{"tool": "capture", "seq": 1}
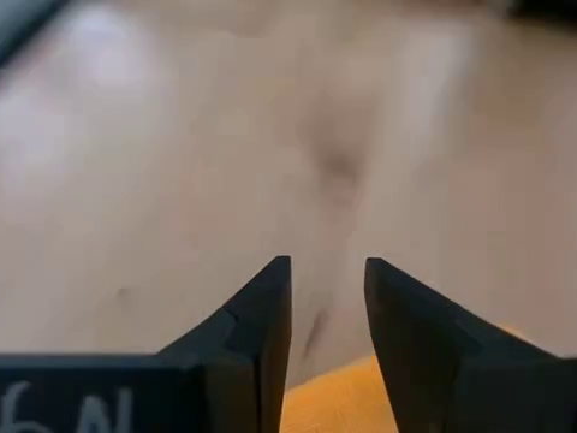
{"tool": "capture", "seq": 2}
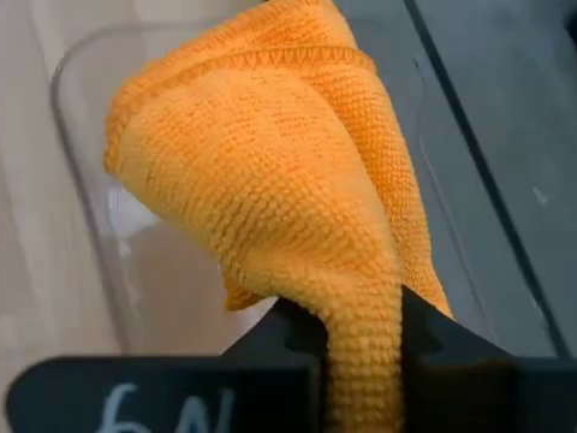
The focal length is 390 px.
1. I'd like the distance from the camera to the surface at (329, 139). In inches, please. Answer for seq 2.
Around 3.7 inches.
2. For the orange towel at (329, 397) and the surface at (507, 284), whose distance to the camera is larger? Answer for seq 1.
The surface at (507, 284) is further away.
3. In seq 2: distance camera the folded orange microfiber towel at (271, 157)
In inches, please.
3.4 inches from the camera.
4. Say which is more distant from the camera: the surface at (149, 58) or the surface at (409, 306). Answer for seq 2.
I'd go with the surface at (149, 58).
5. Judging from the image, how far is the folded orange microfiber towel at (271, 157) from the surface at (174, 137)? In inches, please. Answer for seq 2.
It's about 1.0 inches.
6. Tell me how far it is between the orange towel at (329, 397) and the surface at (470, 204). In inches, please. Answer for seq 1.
Close to 4.8 inches.
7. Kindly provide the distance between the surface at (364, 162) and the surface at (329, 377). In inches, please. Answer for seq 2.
That's roughly 2.3 inches.
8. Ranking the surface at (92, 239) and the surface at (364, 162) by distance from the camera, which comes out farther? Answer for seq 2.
The surface at (92, 239) is farther.
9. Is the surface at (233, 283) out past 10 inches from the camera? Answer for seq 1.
no
